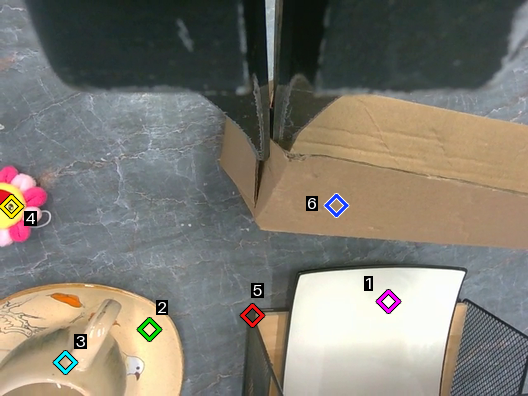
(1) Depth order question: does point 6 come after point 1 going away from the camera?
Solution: No
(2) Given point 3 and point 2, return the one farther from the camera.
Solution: Point 2
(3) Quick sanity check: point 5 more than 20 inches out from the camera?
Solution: No
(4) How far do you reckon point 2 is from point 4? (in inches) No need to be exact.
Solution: About 7 inches
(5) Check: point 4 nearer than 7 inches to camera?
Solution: No
